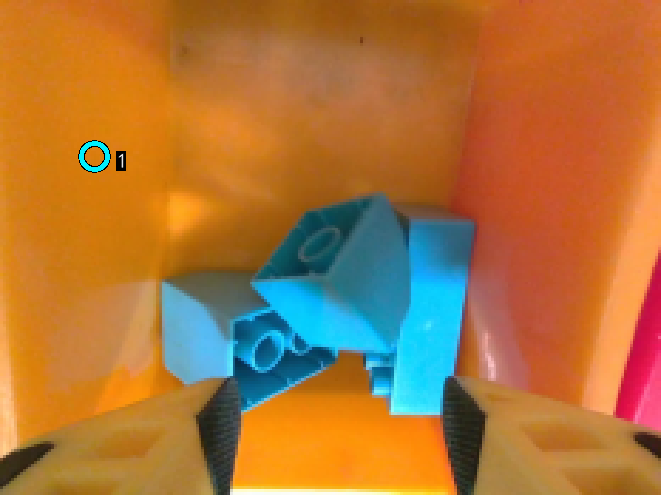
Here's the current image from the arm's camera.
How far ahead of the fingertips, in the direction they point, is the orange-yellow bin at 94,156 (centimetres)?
2.2 cm
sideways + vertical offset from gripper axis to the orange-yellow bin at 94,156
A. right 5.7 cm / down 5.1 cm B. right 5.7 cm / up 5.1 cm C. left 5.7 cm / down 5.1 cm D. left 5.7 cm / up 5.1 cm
D. left 5.7 cm / up 5.1 cm
